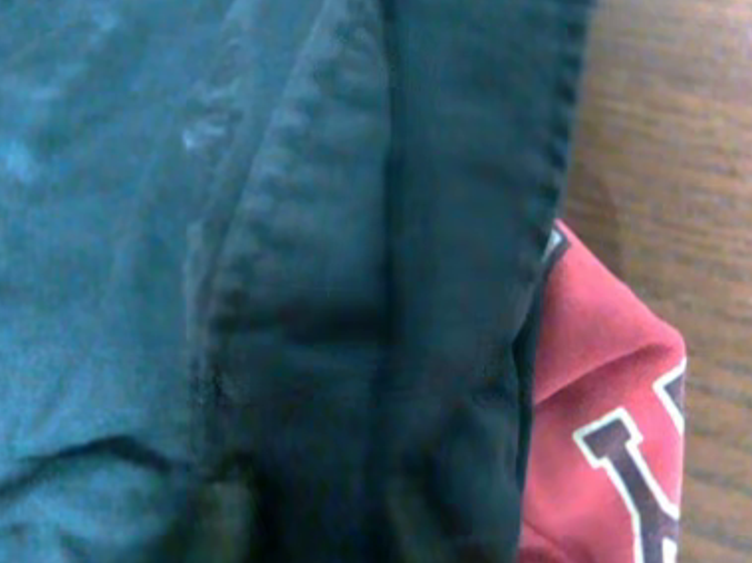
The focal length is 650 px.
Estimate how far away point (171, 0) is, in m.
0.178
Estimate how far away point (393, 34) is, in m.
0.147
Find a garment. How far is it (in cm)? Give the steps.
Position in the image: (606, 456)
Opposite edges: (535, 417), (683, 431)
Size in the image = √((683 - 535)² + (431 - 417)²) = 149 px
Physical size ≈ 2.9 cm
Depth = focal length × physical size / size in the image = 650 × 2.9 / 149 = 12.7 cm
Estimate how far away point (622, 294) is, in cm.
12.9
